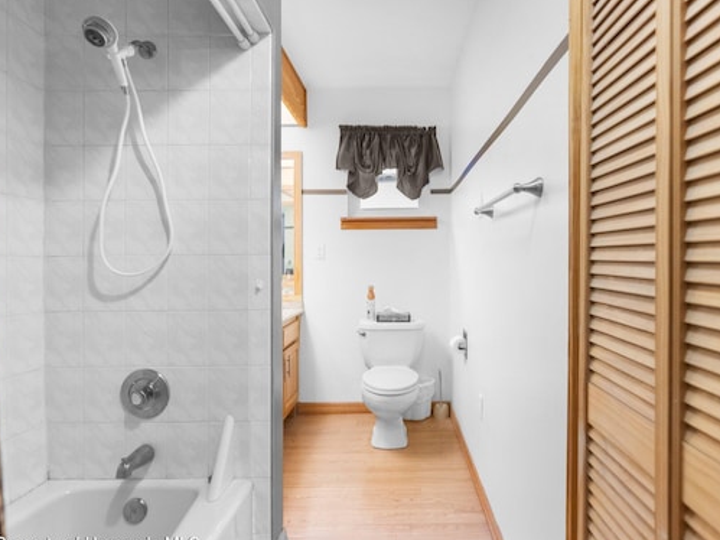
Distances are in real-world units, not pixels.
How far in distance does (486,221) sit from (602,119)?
50.7 inches

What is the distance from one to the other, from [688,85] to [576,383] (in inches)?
21.1

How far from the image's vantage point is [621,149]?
62 cm

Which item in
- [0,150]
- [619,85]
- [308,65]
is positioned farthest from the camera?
[308,65]

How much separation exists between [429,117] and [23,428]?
296 centimetres

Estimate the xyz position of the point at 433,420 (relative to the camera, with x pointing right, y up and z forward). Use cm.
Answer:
(56, -111, 306)

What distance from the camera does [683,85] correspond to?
453 mm

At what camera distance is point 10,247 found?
1.49 meters

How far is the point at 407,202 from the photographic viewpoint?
10.8 ft

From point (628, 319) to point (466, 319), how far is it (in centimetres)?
204

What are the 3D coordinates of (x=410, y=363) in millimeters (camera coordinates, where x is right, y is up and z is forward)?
(374, -665, 2979)

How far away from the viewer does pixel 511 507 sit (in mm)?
1490

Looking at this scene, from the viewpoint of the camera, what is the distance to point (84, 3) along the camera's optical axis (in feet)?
5.12

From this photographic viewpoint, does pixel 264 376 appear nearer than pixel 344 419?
Yes

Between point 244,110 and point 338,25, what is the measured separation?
49.1 inches

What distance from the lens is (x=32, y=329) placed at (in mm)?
1575

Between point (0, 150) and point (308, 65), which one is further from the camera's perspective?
point (308, 65)

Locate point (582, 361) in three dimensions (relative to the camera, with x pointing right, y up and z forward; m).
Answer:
(0.41, -0.17, 0.74)

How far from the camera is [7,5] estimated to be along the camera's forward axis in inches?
57.4

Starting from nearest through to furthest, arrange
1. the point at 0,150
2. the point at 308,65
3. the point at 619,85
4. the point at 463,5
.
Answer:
1. the point at 619,85
2. the point at 0,150
3. the point at 463,5
4. the point at 308,65

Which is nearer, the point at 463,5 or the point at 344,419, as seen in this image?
the point at 463,5

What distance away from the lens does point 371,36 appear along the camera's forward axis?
2.55 meters

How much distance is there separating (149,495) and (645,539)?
155 cm
